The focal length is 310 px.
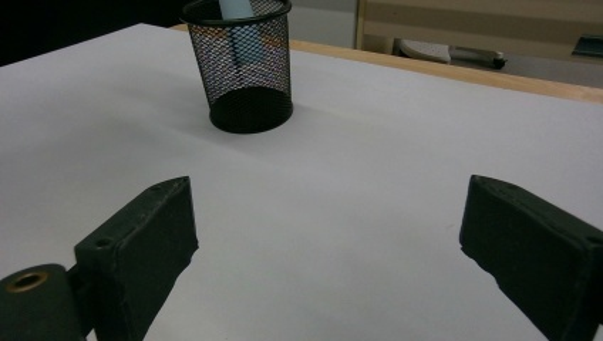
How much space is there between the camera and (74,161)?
0.851 ft

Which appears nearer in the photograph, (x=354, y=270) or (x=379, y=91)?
(x=354, y=270)

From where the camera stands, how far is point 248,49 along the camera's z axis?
0.234 m

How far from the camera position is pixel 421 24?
1294 millimetres

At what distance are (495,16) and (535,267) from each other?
140.5 cm

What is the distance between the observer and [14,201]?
224 millimetres

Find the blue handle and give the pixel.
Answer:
(235, 7)

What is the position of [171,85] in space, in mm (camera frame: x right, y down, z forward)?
(-154, -100, 367)

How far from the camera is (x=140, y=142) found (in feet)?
0.909

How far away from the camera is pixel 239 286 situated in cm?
16.8

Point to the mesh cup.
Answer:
(243,67)

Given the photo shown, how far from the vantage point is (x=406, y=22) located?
1.320 m

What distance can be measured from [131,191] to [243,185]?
0.084m

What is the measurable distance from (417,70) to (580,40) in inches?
42.76

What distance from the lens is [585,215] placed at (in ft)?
0.639

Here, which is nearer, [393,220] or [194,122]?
[393,220]

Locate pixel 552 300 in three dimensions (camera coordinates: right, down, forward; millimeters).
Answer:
(53, 28, 65)

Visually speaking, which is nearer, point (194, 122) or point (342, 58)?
point (194, 122)

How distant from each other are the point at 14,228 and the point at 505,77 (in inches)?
19.91
